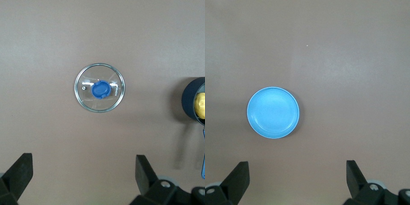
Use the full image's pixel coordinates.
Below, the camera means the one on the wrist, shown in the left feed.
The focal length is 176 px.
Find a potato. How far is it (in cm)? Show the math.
Location: (203, 105)
Edge pixels: (203, 92), (203, 118)
Size in pixels = 118 − 92 = 26 px
True size ≈ 8.7 cm
Depth = focal length × true size ÷ size in pixels = 176 × 8.7 ÷ 26 = 58.9 cm
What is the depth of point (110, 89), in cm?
57.4
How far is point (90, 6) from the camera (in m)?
0.572
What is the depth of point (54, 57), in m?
0.591
